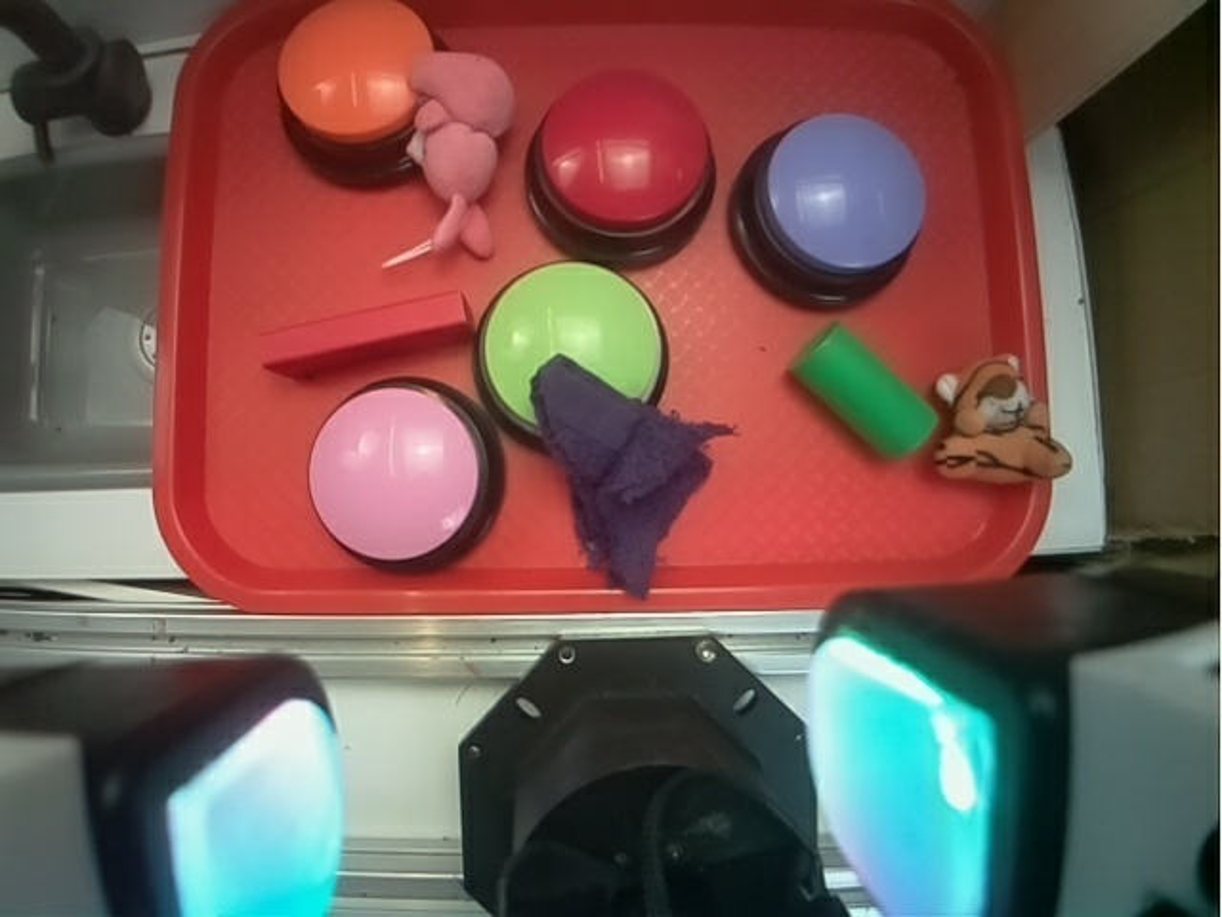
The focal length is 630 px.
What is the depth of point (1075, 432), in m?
0.29
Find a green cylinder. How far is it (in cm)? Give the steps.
Location: (863, 388)
Edges: (810, 344), (923, 447)
Apparent span = √((923 - 810)² + (447 - 344)²) = 153 px
Real span ≈ 6.7 cm
Depth = focal length × real span / apparent span = 630 × 6.7 / 153 = 27.6 cm
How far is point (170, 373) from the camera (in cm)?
28.0
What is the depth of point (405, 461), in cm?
25.7
